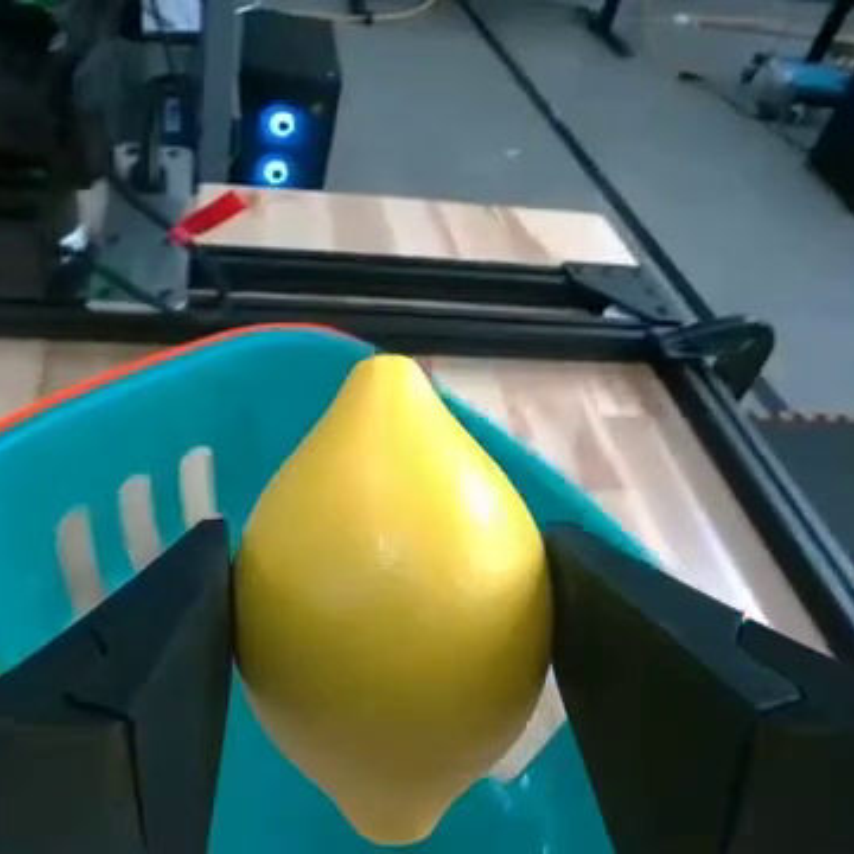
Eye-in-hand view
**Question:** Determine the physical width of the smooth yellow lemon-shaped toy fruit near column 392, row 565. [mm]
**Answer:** About 43 mm.

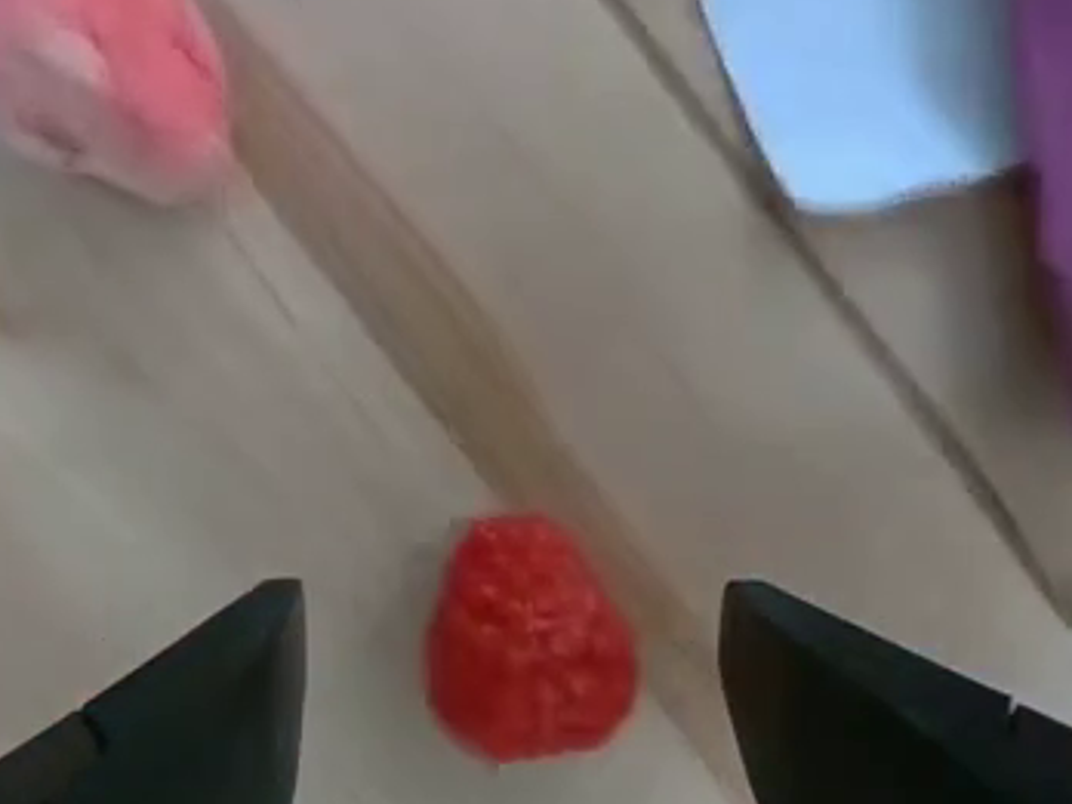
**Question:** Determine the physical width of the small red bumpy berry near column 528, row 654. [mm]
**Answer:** About 22 mm.

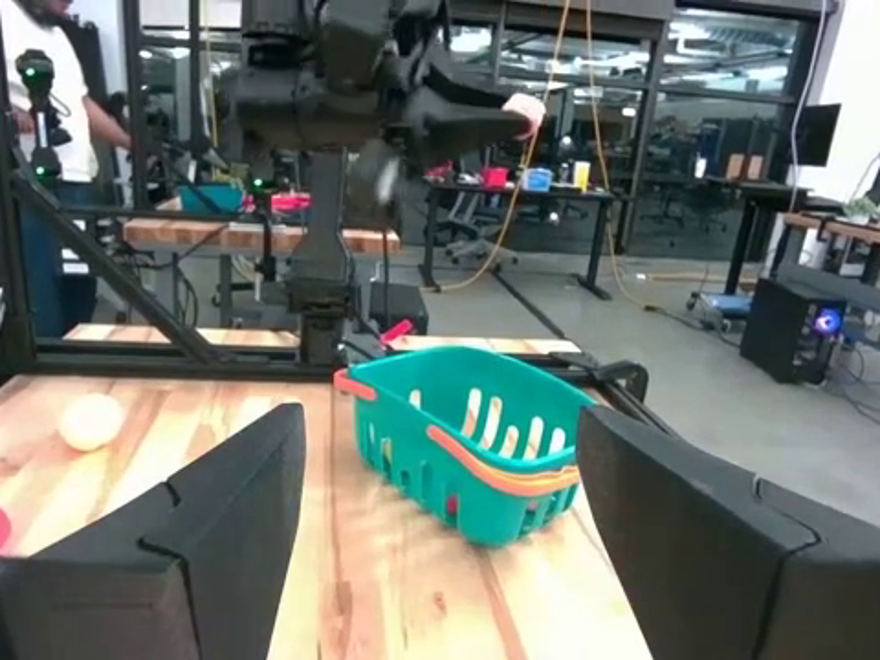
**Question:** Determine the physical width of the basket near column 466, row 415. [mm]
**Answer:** About 227 mm.

